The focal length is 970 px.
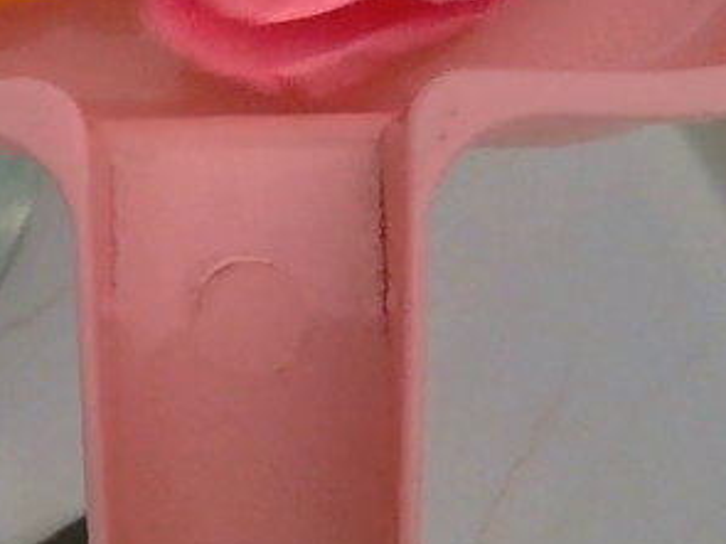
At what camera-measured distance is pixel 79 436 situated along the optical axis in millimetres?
439

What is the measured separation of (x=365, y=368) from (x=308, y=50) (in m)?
0.049

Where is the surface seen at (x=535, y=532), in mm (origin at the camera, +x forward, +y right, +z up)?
(507, 89, -136)

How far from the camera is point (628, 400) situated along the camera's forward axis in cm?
56.4

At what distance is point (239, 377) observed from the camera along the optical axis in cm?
7.7

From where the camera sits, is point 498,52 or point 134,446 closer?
point 134,446

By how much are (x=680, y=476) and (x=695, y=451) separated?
19mm

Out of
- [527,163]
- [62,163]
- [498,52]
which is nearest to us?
[62,163]

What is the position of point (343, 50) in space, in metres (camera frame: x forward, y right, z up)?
(0.113, -0.003, 0.025)

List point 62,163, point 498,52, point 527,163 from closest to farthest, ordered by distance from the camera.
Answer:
1. point 62,163
2. point 498,52
3. point 527,163

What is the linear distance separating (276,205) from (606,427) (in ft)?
1.648

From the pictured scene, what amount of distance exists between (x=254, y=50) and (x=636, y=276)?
522 mm

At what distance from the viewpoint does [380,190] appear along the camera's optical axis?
78 mm

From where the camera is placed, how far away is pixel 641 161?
64.4cm

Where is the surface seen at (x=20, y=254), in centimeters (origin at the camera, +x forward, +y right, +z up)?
(46.3, -16.9, 0.9)

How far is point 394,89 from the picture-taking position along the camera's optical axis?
0.386ft

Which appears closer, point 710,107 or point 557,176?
point 710,107

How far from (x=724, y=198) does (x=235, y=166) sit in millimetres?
631

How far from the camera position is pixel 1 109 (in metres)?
0.069

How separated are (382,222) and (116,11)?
0.055 meters

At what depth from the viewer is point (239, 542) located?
7.7cm

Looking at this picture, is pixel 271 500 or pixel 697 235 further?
pixel 697 235

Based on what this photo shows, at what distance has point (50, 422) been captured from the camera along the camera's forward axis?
43.6 centimetres
